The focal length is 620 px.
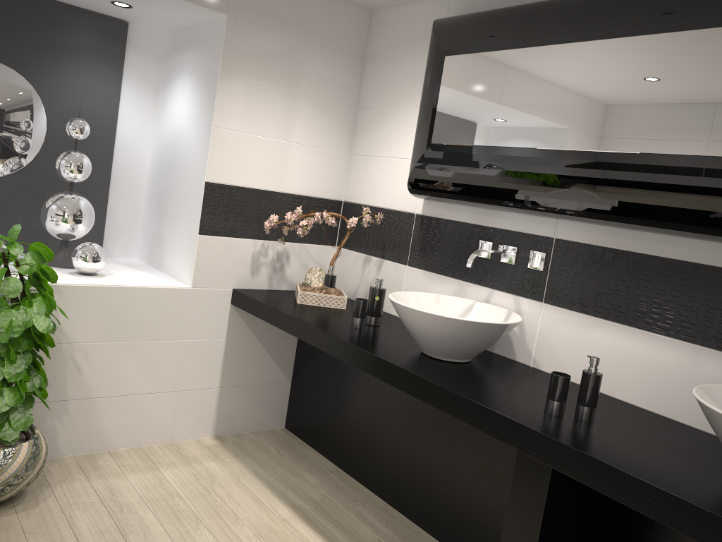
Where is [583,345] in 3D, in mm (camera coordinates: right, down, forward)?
(886, 378, 2488)

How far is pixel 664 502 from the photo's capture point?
5.14ft

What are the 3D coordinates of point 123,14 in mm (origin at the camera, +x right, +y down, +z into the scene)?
(-1322, -1313, 3482)

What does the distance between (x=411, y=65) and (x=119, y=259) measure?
208 centimetres

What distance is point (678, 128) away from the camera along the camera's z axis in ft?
6.53

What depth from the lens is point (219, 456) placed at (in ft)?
10.7

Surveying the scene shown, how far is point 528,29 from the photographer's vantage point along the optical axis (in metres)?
2.49

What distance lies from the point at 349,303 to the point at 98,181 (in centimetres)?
165

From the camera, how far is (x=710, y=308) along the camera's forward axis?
213cm

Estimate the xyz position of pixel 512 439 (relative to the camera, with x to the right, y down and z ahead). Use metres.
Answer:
(0.47, 0.58, 1.93)

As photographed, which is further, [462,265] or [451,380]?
[462,265]

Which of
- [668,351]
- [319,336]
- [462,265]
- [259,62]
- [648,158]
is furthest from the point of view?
[259,62]

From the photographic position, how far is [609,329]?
2.41 meters

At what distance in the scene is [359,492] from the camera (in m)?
3.11

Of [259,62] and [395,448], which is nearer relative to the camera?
[395,448]

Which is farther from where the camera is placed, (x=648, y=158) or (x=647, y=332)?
(x=647, y=332)

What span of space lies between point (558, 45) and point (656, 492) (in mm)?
1591

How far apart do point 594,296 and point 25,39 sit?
3128 millimetres

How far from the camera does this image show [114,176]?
3754 millimetres

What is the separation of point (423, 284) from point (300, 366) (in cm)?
98

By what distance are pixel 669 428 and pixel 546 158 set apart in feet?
3.41

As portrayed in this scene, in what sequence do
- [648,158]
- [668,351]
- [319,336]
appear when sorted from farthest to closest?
[319,336] > [668,351] > [648,158]

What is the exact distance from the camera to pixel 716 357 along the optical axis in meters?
2.10
